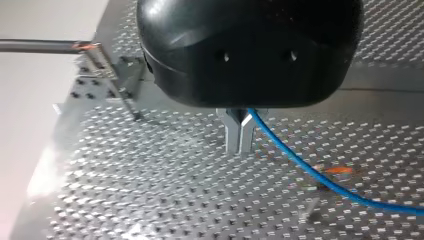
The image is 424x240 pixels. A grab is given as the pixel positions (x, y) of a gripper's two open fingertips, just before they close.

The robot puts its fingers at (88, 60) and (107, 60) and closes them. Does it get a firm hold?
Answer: No

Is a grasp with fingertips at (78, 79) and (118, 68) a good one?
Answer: No

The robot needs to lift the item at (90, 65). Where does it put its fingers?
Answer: [[71, 60], [125, 59]]

